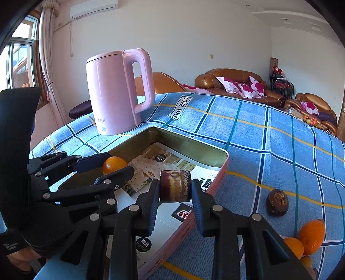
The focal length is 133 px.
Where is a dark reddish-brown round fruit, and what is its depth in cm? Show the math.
Position in the image: (175, 186)
Edges: (175, 170), (175, 202)
Size in pixels = 202 - 170 = 32 px
Physical size ≈ 3.0 cm
Depth = focal length · physical size / size in pixels = 133 · 3.0 / 32 = 12.5 cm
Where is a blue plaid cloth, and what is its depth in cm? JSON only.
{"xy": [258, 133], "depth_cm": 25.3}
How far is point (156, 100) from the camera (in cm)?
41.3
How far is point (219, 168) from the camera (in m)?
0.19
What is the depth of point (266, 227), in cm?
5.1
